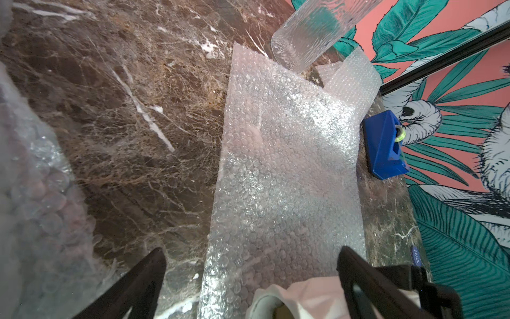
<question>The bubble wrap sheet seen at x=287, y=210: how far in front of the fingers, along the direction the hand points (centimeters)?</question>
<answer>12.2 centimeters ahead.</answer>
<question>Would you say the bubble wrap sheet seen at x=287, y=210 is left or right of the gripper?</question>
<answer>Easy: right.</answer>
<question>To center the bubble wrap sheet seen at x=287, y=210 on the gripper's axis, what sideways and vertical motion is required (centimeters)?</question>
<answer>Move 5.1 centimeters to the right and 8.6 centimeters down.</answer>
